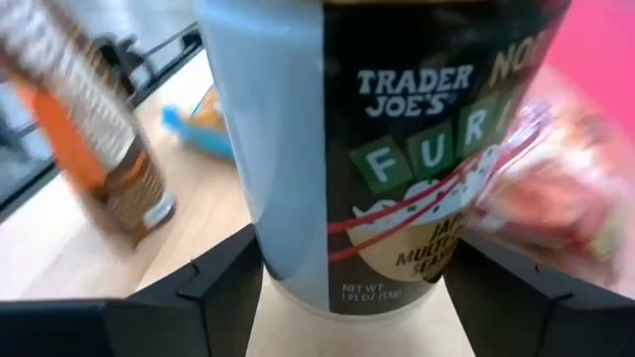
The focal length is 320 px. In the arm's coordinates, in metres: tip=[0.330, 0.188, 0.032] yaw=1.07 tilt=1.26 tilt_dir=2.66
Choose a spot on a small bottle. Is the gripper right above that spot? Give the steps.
Small bottle: pixel (64, 82)
Spot straight below the gripper: (350, 299)
Offset right in the picture ~ -0.094 m
Offset up in the picture ~ 0.030 m
Picture right, in the arm's axes = (cos(yaw), sin(yaw)) = (cos(1.07), sin(1.07)) = (0.480, 0.877)
Picture up, in the arm's axes = (-sin(yaw), cos(yaw)) = (-0.877, 0.480)
Move = offset right * picture right + offset up * picture up = -0.094 * (0.480, 0.877) + 0.030 * (-0.877, 0.480) = (-0.071, -0.068) m
New position = tip + move = (0.330, 0.188) + (-0.071, -0.068) = (0.259, 0.120) m
Length of the move = sqrt((-0.071)**2 + (-0.068)**2) = 0.098 m
Lined up (within 0.02 m)? 0.098 >= 0.02, so no
